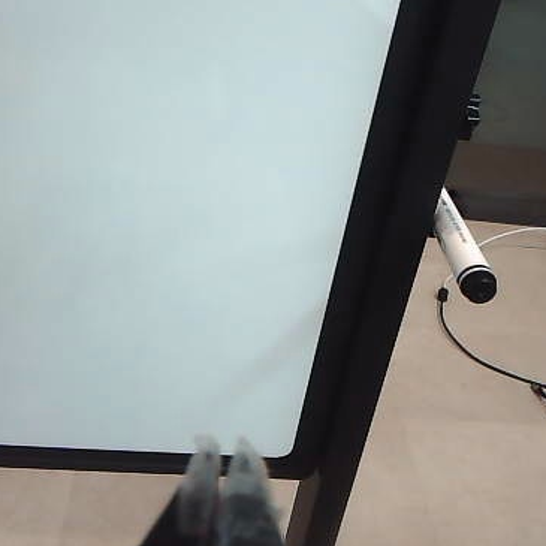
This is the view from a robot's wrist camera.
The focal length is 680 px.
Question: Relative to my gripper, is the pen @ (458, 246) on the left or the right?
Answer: Right.

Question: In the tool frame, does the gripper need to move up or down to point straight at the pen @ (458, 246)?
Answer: Down.

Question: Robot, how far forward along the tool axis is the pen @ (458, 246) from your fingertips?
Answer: Roughly 18.1cm.

